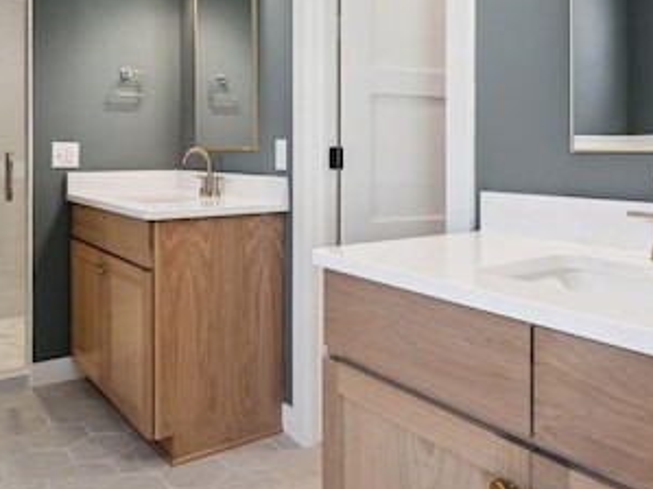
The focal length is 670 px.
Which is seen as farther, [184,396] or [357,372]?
[184,396]

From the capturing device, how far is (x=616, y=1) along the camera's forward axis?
4.43ft

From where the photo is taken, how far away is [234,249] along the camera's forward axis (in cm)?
244

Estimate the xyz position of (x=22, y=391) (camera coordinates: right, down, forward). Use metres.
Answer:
(-1.36, 0.64, 3.08)

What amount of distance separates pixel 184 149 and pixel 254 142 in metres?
0.74

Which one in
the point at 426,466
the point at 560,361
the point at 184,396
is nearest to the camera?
the point at 560,361

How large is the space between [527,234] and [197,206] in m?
1.31

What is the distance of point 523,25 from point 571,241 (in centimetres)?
53

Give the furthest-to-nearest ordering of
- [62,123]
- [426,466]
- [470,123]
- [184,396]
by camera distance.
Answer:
[62,123]
[184,396]
[470,123]
[426,466]

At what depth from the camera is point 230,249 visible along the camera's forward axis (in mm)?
2430

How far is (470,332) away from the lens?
1003mm

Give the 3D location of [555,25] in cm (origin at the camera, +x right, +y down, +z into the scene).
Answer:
(53, -50, 147)

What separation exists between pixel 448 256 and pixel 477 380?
0.31 m

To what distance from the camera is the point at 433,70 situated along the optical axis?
8.52 feet

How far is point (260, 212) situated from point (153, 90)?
1.20 meters

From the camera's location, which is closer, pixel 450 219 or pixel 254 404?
pixel 450 219

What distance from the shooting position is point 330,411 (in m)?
1.33

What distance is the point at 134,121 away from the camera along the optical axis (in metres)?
3.25

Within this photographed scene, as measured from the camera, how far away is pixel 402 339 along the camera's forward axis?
1.12 metres

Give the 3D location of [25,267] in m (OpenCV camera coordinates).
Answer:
(-1.40, 0.09, 3.13)

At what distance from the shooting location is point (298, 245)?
8.06ft

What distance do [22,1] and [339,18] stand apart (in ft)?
5.44

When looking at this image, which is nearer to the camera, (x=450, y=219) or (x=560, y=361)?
(x=560, y=361)
